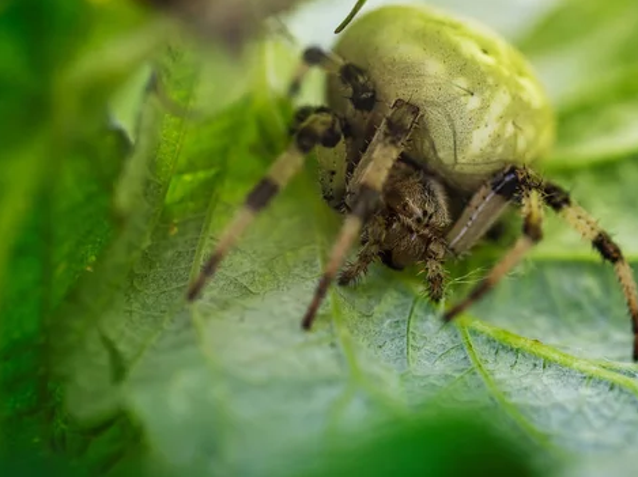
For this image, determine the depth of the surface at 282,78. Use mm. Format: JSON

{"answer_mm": 75}

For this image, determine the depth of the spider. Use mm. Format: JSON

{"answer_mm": 77}

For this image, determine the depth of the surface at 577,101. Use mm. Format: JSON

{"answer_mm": 91}

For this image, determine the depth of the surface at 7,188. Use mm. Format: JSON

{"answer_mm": 59}

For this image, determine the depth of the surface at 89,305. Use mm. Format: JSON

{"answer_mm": 61}

